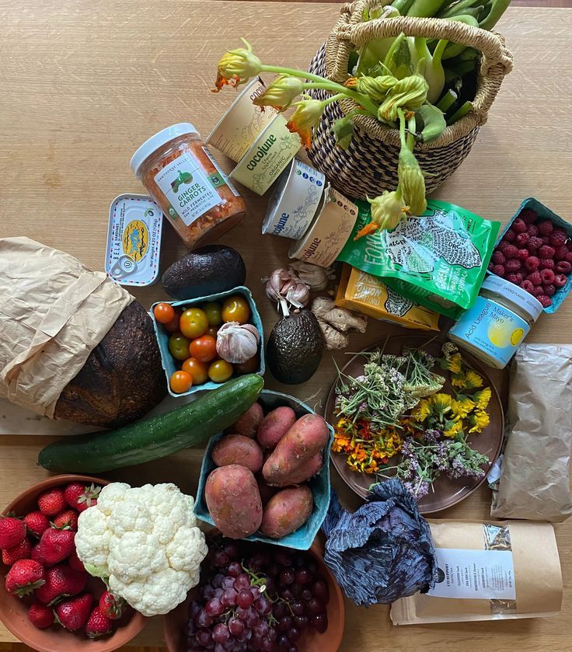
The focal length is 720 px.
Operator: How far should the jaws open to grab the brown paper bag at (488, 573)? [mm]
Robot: 118mm or so.
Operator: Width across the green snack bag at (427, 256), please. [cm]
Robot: Around 11.9cm, I'd say.
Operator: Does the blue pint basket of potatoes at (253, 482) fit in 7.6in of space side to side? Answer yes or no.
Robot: Yes.
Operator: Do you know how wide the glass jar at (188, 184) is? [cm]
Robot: My estimate is 7.6cm.
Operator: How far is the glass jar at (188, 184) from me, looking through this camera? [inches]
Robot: That's 30.1in.
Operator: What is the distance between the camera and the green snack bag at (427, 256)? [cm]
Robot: It's about 80.1cm away.
